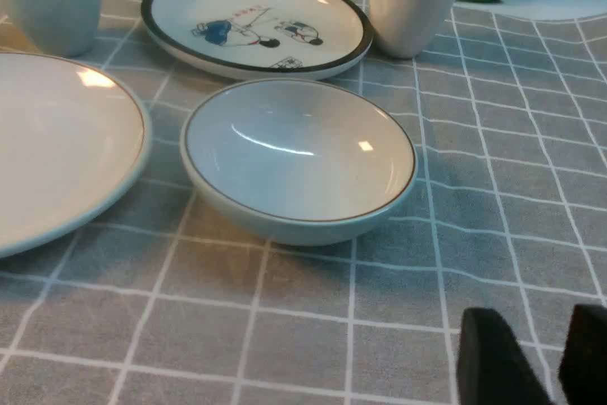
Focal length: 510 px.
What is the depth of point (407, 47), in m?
0.46
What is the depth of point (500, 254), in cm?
31.1
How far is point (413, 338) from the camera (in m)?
0.26
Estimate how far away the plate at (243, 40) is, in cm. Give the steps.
Actual span ≈ 17.6 cm
Edges: (154, 39), (371, 39)
Span in pixels = 371 - 154 = 217 px
Depth = focal length × actual span / span in pixels = 510 × 17.6 / 217 = 41.4 cm
